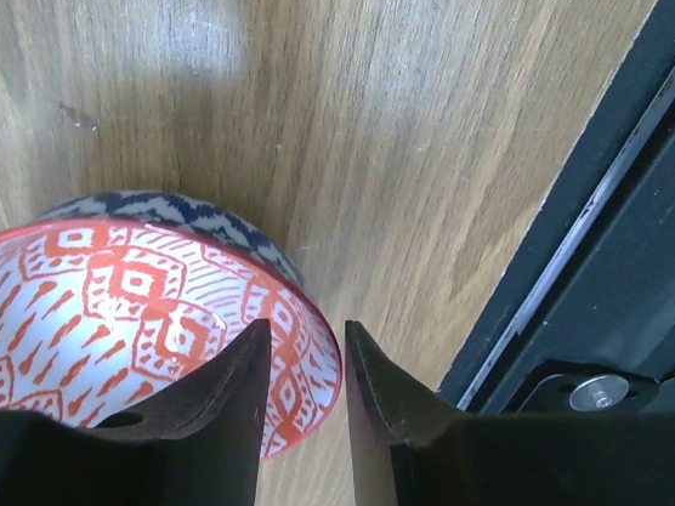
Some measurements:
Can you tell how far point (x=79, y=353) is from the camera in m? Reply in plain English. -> Depth: 0.171 m.
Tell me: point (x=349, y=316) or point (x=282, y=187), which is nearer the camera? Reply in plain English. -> Point (x=282, y=187) sits closer.
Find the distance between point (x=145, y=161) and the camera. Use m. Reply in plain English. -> 0.157 m from the camera.
